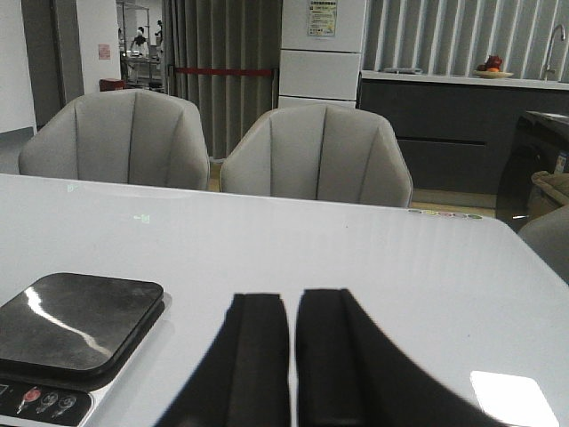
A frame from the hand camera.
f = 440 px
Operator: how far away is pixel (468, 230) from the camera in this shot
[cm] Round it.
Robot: 79 cm.
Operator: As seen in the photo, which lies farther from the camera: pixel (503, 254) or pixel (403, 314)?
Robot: Pixel (503, 254).
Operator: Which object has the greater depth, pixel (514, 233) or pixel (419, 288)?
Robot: Pixel (514, 233).
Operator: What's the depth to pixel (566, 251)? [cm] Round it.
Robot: 71 cm.
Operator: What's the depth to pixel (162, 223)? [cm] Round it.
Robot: 74 cm.
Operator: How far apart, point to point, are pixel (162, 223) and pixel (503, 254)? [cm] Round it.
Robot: 56 cm.
